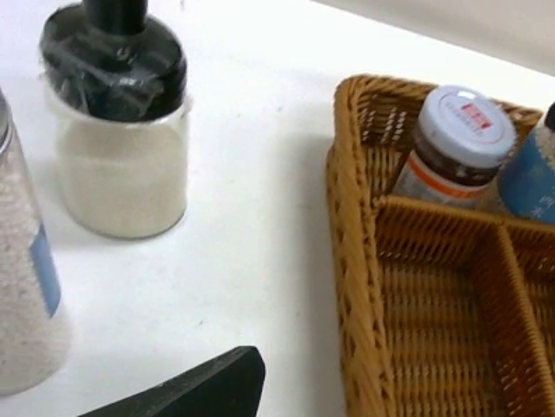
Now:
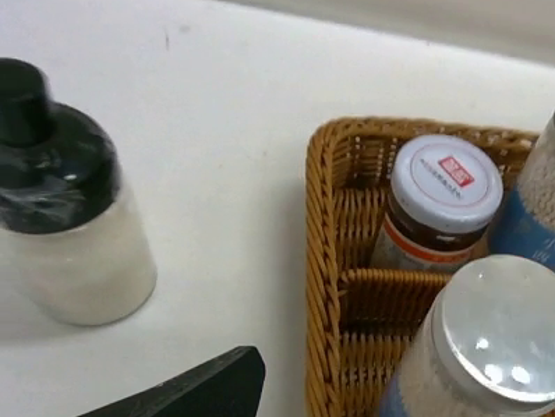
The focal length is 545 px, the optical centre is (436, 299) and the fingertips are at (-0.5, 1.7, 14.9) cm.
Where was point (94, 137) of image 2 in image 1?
[172, 44]
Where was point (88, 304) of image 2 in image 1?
[129, 213]
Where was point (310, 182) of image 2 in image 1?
[339, 120]
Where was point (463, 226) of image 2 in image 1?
[482, 161]
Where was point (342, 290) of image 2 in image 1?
[374, 214]
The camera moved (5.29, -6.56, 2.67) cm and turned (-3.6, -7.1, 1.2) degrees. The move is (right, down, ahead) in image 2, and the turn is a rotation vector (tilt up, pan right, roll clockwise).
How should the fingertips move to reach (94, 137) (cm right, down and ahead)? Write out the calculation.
In image 1: (172, 44)
Lens distortion: small
Corrected for the turn = (172, 44) rotated by (3.6, 7.1, -1.2) degrees = (239, 20)
Disparity in x = 239 − 94 = 145 px
Pixels from centre = 239 − 436 = -197 px
Depth = (focal length × move right − pixels from centre × move ahead) / disparity = (545 × 5.29 − (-197) × 2.67) / 145 = (2883.05 − (-525.99)) / 145 = 3409.04 / 145 = 23.5 cm
Right of the camera ≈ -14.9 cm
Down from the camera ≈ -7.1 cm
From the fingertips = (right, down, depth) − fingertips = (-14.9, -7.1, 23.5) − (-0.5, 1.7, 14.9) = (-14.4, -8.8, 8.6) cm
Would the fingertips close on that exact spot? no
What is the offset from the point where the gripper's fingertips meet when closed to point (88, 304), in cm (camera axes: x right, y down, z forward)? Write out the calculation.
In image 1: (129, 213)
Lens distortion: small
Corrected for the turn = (129, 213) rotated by (3.6, 7.1, -1.2) degrees = (208, 189)
Disparity in x = 208 − 88 = 120 px
Pixels from centre = 208 − 436 = -228 px
Depth = (focal length × move right − pixels from centre × move ahead) / disparity = (545 × 5.29 − (-228) × 2.67) / 120 = (2883.05 − (-608.76)) / 120 = 3491.81 / 120 = 29.1 cm
Right of the camera ≈ -18.8 cm
Down from the camera ≈ 0.3 cm
From the fingertips = (right, down, depth) − fingertips = (-18.8, 0.3, 29.1) − (-0.5, 1.7, 14.9) = (-18.3, -1.4, 14.2) cm
Would the fingertips close on that exact spot? no
